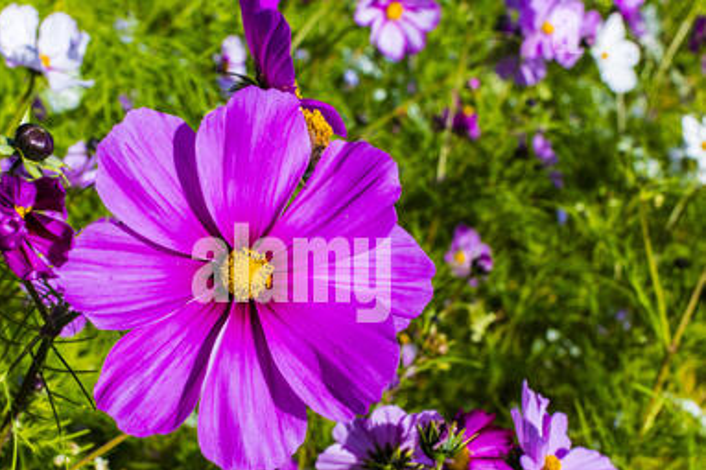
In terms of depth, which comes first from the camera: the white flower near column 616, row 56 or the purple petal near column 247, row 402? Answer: purple petal
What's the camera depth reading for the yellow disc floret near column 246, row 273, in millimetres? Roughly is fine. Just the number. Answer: 205
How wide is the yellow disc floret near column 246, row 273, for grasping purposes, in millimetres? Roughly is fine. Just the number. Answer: 12
